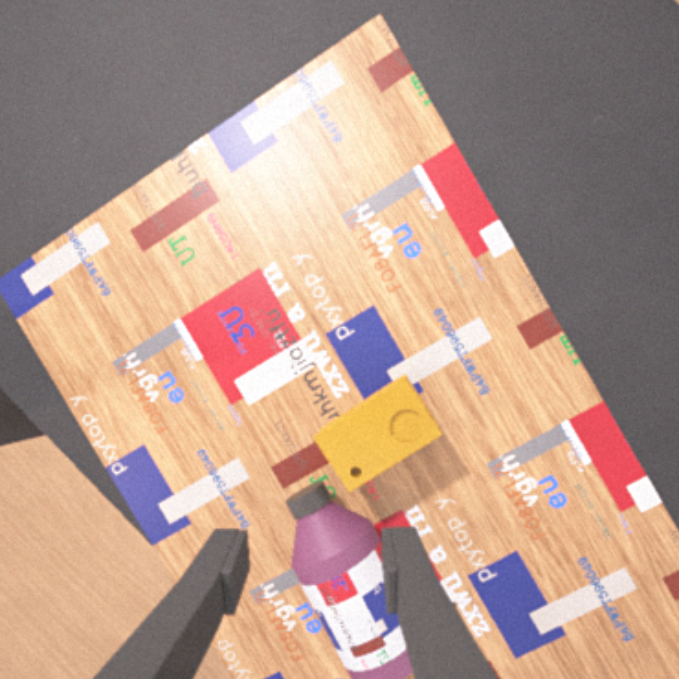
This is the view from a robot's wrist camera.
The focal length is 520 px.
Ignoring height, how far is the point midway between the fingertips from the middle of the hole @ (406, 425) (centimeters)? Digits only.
2.3
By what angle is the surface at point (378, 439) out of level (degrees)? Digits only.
0
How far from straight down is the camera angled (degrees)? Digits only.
7
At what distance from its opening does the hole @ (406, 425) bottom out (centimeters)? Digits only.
0.4
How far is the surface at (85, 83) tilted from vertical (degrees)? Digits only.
90
